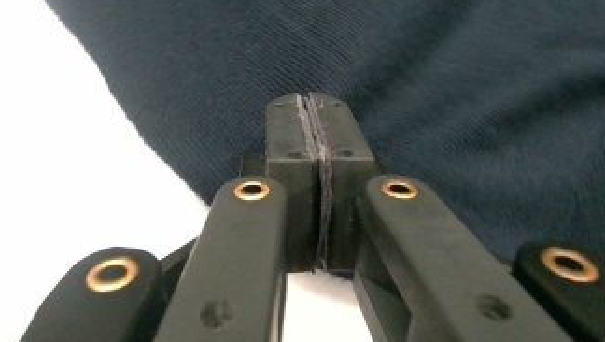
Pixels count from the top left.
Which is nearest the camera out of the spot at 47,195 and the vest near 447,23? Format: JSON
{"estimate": "spot at 47,195"}

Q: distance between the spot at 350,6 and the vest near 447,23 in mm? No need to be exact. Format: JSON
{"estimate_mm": 45}

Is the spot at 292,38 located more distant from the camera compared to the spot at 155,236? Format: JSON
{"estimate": true}

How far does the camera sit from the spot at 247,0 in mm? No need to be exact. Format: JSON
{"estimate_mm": 162}

